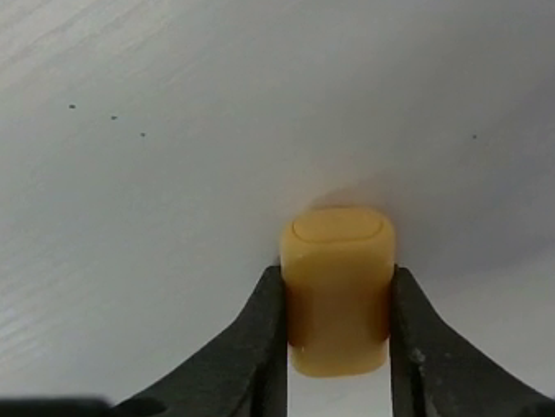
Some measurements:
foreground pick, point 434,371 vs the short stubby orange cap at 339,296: Point 434,371.
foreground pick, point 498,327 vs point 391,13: Point 391,13.
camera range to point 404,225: 5.8 inches.
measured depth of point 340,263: 5.1 inches.
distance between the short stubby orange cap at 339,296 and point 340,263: 0.3 inches.
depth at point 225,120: 5.1 inches.
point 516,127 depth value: 5.2 inches.
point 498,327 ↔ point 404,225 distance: 1.8 inches.
